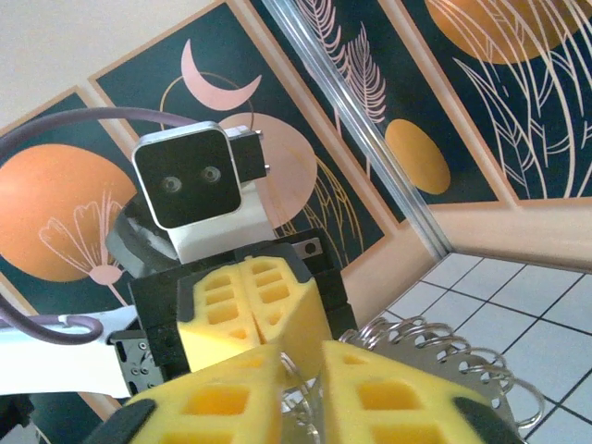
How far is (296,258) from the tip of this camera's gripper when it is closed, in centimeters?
6.1

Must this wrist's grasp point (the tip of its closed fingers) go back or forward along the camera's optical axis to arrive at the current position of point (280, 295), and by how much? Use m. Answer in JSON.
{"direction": "forward", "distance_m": 0.039}

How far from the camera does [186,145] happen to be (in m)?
0.16

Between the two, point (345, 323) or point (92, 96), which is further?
point (92, 96)

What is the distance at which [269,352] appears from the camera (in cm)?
8.2

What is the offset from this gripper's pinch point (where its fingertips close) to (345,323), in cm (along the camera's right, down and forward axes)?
(2.3, 1.5, 9.2)

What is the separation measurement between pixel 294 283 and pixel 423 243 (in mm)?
798

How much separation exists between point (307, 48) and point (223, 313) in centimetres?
76.6

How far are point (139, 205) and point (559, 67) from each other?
45.5cm

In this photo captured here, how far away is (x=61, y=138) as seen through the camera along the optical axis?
2.244ft

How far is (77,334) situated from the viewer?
284 millimetres

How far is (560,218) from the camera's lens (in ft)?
1.74

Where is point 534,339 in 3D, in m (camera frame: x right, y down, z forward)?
(0.315, 0.150, 0.477)

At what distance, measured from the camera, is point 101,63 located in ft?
2.28

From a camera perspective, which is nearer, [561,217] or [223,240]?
[223,240]

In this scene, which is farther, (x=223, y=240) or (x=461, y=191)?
(x=461, y=191)

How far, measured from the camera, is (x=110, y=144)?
706mm

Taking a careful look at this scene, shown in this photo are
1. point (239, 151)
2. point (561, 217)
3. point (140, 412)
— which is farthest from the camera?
point (561, 217)

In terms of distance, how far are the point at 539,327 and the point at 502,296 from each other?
101 mm

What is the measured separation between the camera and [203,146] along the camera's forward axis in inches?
6.35

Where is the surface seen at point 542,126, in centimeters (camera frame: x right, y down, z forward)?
(31.4, -12.7, 46.1)

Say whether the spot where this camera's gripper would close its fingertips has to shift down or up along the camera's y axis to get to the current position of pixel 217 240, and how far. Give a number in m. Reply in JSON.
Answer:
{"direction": "up", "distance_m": 0.027}

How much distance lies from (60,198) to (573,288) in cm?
86.8

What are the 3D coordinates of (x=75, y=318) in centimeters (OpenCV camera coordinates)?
(-18.7, 7.9, 30.7)

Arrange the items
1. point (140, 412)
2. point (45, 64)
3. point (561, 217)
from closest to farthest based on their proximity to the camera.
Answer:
point (140, 412) < point (561, 217) < point (45, 64)

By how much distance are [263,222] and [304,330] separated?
0.09 meters

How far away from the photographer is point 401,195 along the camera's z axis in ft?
2.73
